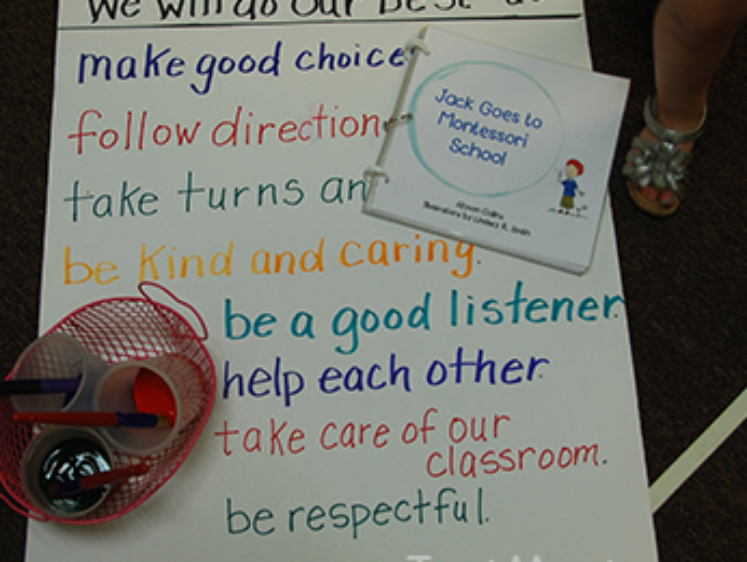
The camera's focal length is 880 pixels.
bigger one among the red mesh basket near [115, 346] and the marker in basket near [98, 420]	red mesh basket
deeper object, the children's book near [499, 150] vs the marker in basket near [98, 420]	children's book
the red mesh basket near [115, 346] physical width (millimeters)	184
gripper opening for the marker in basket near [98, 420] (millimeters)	13
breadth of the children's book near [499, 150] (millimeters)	205
